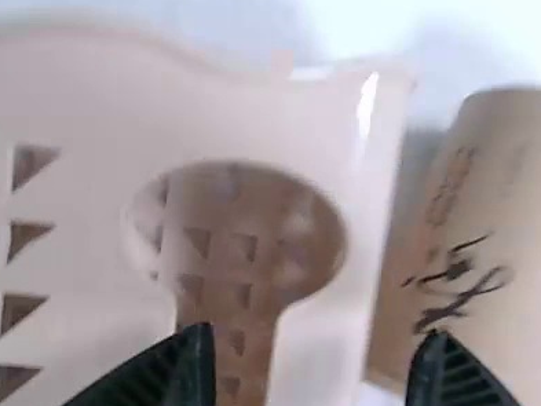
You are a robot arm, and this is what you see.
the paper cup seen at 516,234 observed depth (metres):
0.159
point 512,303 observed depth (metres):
0.154
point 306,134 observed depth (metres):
0.146
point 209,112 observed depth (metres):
0.144
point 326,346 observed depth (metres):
0.145
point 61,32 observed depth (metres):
0.139
